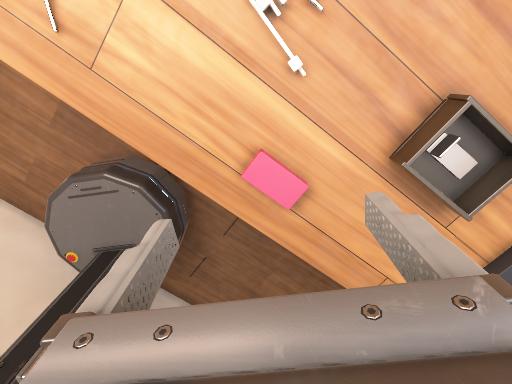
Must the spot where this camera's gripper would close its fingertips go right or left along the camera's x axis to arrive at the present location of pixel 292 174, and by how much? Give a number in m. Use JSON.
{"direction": "right", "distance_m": 0.052}

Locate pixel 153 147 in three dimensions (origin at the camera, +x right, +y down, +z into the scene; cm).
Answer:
(-16.9, -7.3, 45.9)

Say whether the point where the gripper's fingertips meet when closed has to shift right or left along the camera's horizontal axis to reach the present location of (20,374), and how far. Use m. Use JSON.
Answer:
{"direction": "left", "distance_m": 0.071}

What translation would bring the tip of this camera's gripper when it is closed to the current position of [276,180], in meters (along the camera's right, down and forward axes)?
(0.026, -0.036, 0.290)

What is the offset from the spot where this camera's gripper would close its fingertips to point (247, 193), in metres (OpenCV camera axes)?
(-0.022, -0.014, 0.323)

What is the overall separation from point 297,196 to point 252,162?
0.094 meters

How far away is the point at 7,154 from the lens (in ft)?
4.084

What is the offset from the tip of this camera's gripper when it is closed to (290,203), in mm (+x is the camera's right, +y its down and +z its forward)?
(51, 2, 305)

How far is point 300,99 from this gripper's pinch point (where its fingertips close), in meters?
0.312

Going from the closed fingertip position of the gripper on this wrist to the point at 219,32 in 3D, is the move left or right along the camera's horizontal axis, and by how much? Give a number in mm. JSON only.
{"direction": "left", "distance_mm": 59}

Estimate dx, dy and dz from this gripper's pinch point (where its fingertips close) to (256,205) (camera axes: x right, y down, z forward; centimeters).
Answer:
(-0.6, 0.7, 33.2)

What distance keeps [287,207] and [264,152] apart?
0.333 ft

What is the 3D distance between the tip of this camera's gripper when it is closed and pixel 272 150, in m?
0.306

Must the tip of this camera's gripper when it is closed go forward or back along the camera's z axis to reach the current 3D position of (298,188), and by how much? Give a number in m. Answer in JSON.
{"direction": "forward", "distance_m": 0.294}

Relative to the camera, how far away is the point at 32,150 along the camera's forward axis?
4.052 ft

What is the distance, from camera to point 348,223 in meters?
0.504

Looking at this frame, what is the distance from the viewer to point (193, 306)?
0.247ft

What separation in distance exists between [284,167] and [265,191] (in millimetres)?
50

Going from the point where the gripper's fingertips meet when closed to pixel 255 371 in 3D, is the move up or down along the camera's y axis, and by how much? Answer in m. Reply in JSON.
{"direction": "down", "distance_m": 0.020}

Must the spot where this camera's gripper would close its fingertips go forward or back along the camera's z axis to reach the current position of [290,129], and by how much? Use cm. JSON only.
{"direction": "forward", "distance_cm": 28.0}
